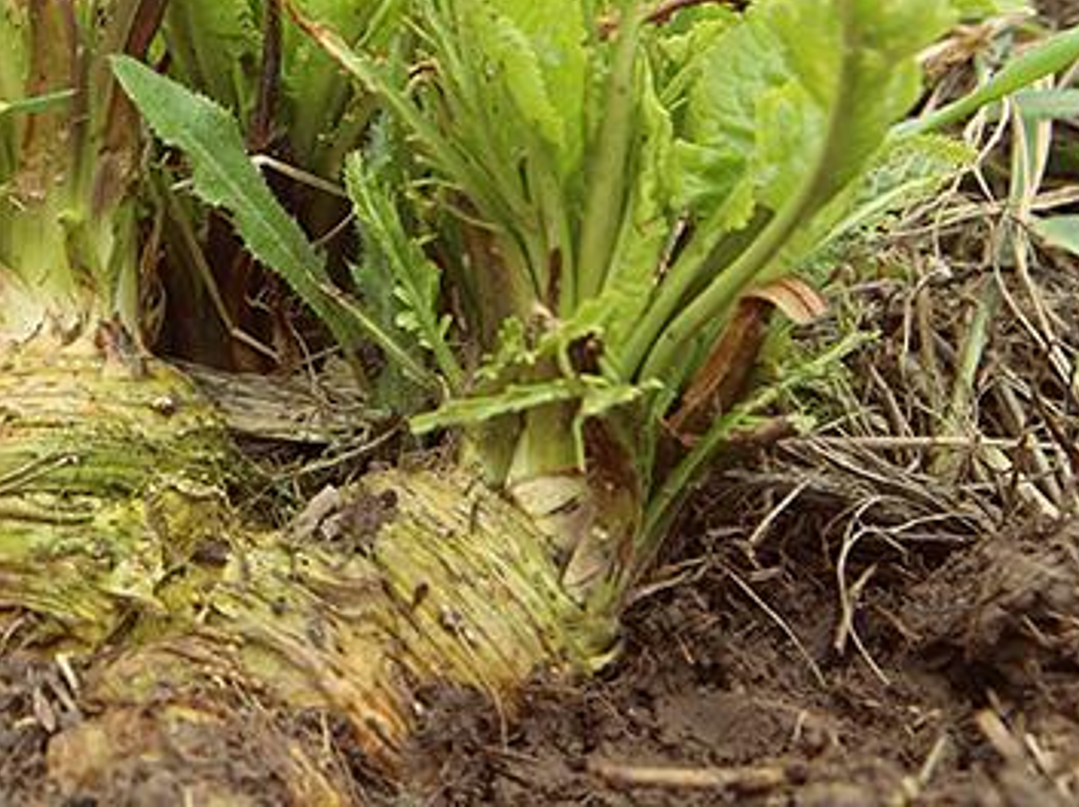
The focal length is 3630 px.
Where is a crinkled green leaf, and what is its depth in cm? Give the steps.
Position in the image: (233, 181)
Opposite edges: (123, 56), (349, 325)
Size in the image = sqrt((349 - 123)**2 + (325 - 56)**2) = 351 px
Physical size ~ 5.2 cm
Depth = focal length * physical size / size in the image = 3630 * 5.2 / 351 = 53.8 cm
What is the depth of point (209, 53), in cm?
55.5
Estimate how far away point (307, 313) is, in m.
0.574
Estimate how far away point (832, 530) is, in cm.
54.8
